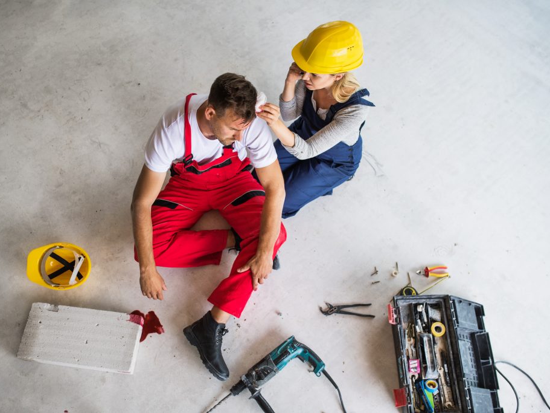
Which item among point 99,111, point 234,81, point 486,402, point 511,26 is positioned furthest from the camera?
point 511,26

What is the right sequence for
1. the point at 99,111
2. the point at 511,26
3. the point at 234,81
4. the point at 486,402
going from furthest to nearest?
the point at 511,26
the point at 99,111
the point at 486,402
the point at 234,81

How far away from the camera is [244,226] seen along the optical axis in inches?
73.4

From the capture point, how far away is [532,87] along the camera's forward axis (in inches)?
103

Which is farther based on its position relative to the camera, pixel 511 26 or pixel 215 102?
pixel 511 26

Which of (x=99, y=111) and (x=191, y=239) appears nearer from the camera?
(x=191, y=239)

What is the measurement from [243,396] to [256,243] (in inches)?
29.3

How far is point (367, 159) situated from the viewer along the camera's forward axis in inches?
92.5

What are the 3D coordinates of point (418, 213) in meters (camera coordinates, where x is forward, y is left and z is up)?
(2.26, -0.79, -0.04)

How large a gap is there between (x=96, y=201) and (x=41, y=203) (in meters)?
0.28

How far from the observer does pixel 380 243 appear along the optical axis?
7.19 ft

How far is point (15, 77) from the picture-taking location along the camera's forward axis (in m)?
2.33

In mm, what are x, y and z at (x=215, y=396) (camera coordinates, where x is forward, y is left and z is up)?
(1884, 276, -883)

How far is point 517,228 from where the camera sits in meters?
2.28

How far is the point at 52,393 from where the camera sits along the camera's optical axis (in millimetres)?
1827

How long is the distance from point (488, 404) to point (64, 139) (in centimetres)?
249

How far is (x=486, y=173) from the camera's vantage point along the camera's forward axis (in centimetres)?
239

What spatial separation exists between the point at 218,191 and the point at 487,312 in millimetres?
1498

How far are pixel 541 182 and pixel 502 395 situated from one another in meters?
1.21

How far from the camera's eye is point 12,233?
6.67 ft

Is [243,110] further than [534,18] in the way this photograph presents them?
No

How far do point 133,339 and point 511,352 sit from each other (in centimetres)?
184

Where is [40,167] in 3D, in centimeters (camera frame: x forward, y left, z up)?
(216, 127, 21)
